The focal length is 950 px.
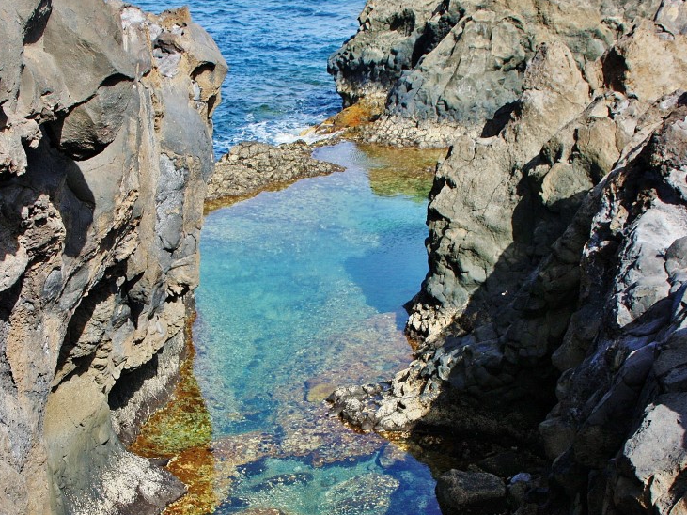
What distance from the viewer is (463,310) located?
1668 cm

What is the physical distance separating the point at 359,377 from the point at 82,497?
5811 millimetres

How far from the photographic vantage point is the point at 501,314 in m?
14.3

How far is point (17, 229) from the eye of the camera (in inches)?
340

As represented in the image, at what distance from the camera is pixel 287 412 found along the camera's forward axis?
47.6ft

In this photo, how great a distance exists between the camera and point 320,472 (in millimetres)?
13010

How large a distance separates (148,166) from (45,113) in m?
3.78

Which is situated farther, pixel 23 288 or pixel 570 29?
pixel 570 29

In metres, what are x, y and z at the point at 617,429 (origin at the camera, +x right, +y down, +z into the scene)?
(2.34, 1.47, 8.05)

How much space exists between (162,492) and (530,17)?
2118 cm

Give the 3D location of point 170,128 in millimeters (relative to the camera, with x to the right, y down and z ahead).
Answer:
(-2586, -1933, 14142)

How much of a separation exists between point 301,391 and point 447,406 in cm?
251

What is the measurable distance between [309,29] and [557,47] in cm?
3391

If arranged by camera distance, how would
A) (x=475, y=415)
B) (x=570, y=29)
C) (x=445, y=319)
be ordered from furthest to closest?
(x=570, y=29) > (x=445, y=319) > (x=475, y=415)

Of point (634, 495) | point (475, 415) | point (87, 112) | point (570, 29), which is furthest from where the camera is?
point (570, 29)

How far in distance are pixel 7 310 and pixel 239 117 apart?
26.6 metres

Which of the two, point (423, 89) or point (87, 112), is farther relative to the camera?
point (423, 89)

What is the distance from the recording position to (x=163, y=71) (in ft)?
48.9

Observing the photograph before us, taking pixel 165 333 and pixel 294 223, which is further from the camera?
pixel 294 223

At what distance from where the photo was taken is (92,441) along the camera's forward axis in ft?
37.7

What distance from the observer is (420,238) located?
21.9m

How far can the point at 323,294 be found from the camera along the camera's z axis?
730 inches

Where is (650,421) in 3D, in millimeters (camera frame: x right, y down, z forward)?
(2298, 1226, 7067)
